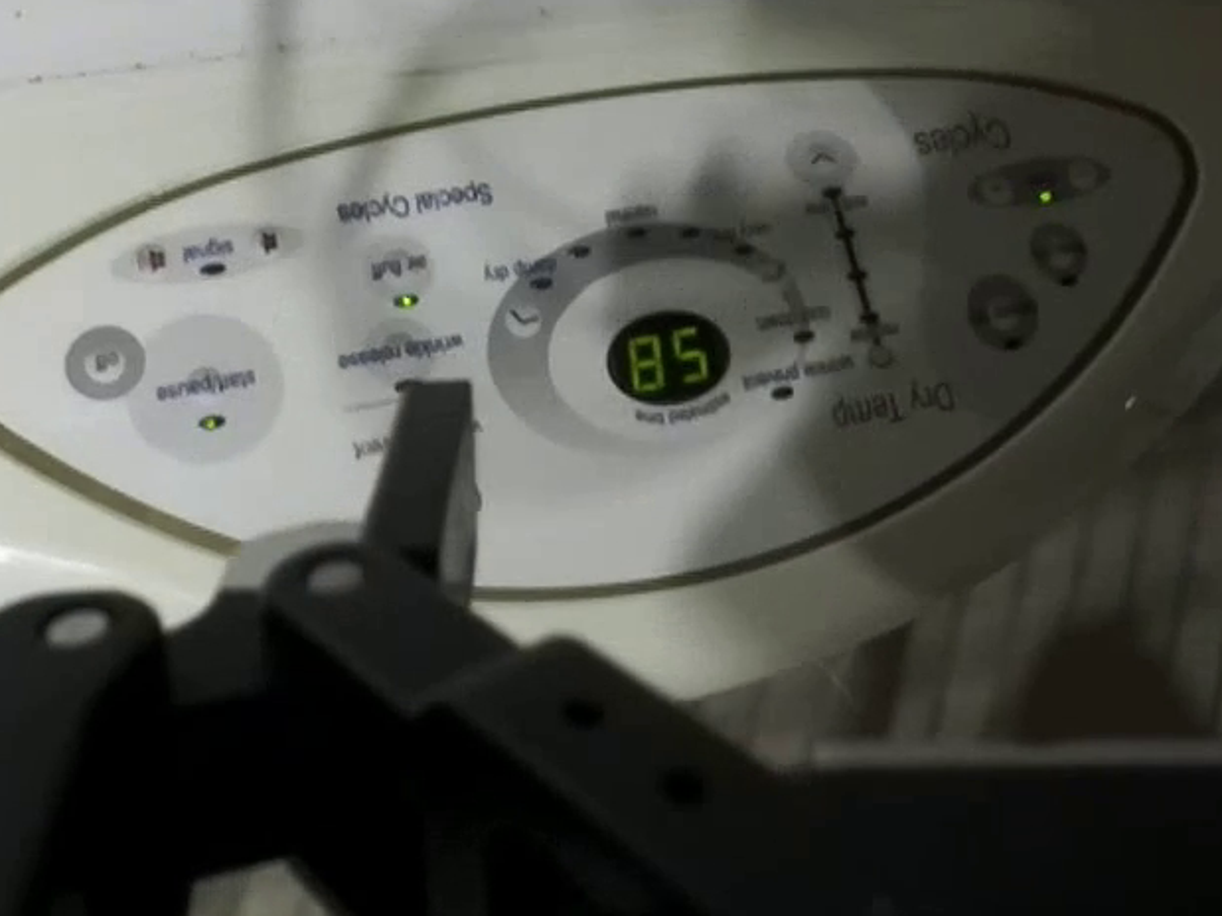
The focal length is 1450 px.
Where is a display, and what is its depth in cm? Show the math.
Position in the image: (668, 360)
Edges: (611, 372), (726, 343)
Apparent size = √((726 - 611)² + (372 - 343)²) = 119 px
True size ≈ 3.2 cm
Distance from the camera = focal length × true size / apparent size = 1450 × 3.2 / 119 = 39.0 cm
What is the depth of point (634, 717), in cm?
9.1
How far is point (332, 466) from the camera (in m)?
0.35
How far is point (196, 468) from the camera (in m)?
0.35
